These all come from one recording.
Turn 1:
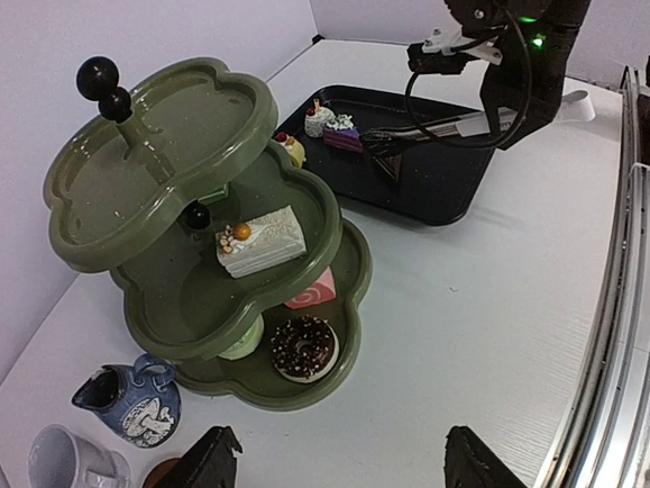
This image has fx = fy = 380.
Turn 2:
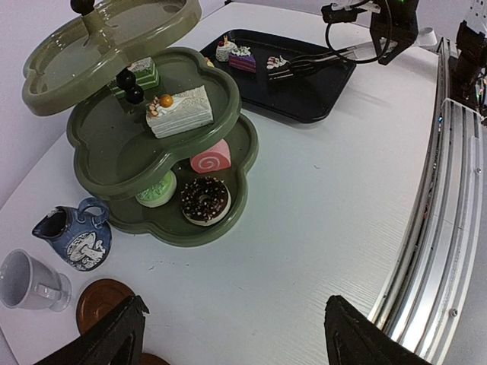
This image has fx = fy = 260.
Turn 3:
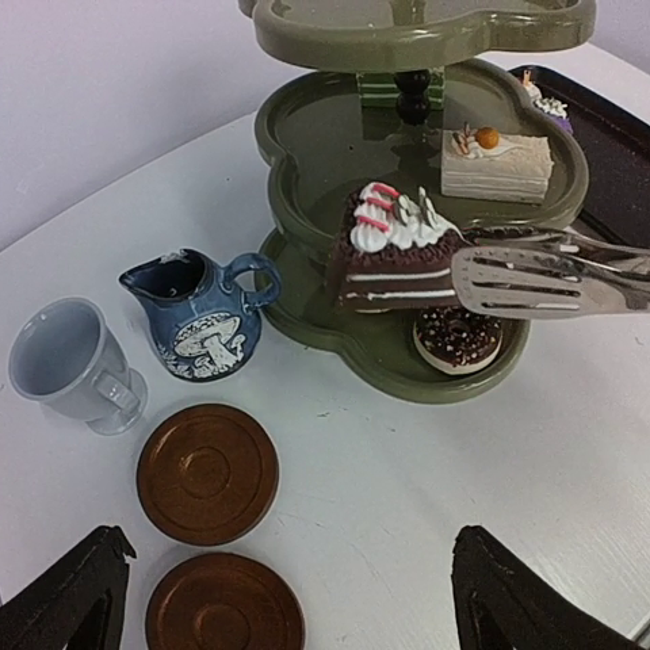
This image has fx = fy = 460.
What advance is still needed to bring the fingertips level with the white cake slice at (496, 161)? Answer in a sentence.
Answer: The axial distance from the jaws to the white cake slice at (496, 161) is 18.8 cm.
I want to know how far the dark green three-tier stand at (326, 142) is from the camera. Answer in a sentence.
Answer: In this image, the depth of the dark green three-tier stand at (326, 142) is roughly 31.4 cm.
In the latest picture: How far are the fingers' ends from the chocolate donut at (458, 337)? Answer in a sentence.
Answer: From the fingertips, the distance to the chocolate donut at (458, 337) comes to 25.7 cm.
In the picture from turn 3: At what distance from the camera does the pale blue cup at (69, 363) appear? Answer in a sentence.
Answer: The pale blue cup at (69, 363) is at a depth of 33.9 cm.
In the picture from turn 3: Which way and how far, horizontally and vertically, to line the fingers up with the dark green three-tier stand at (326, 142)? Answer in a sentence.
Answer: To face the dark green three-tier stand at (326, 142) head-on, the hand should translate 2.3 cm right and 6.7 cm up.
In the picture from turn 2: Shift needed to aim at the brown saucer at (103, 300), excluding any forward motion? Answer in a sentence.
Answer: In the plane normal to the approach direction, the tool must move to align with the brown saucer at (103, 300) by 18.8 cm left and 19.8 cm down.
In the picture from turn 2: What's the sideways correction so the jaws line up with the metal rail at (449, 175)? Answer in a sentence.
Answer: Measured sideways from the fingers, the position of the metal rail at (449, 175) is 34.0 cm right.
